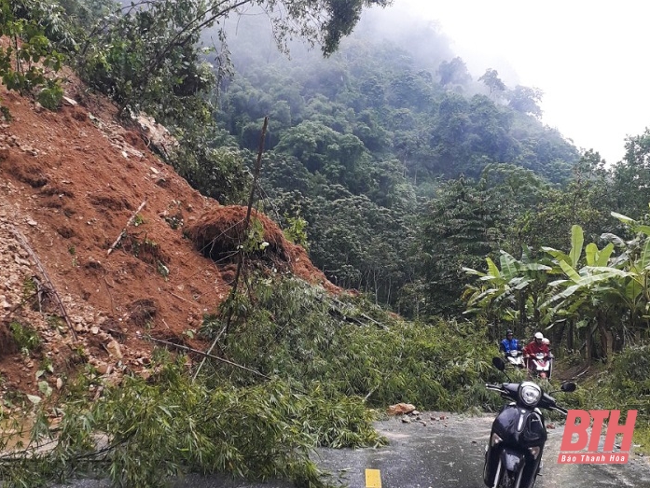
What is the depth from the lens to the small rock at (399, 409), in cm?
632.0
